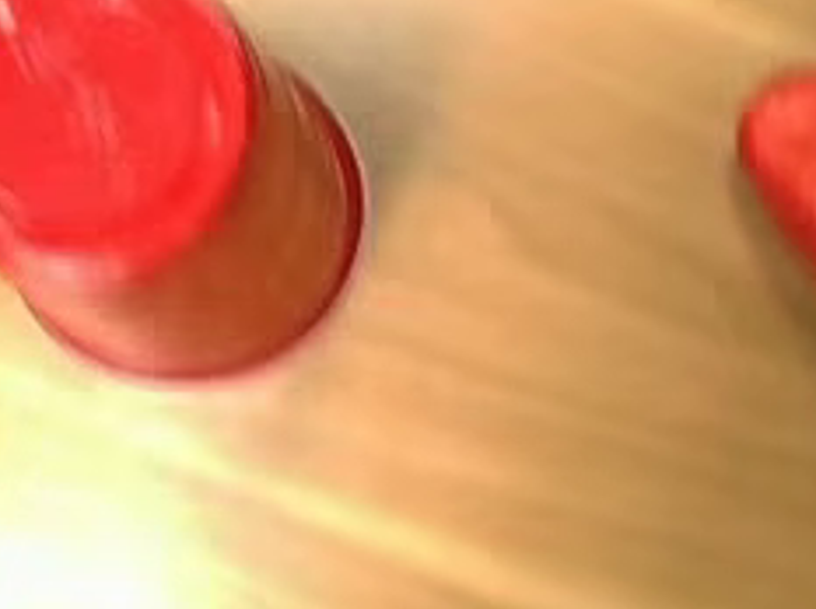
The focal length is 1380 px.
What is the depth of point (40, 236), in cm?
24.7
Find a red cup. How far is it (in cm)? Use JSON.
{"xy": [159, 187], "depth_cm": 24.9}
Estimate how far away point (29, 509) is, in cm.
35.1
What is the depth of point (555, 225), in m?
0.37
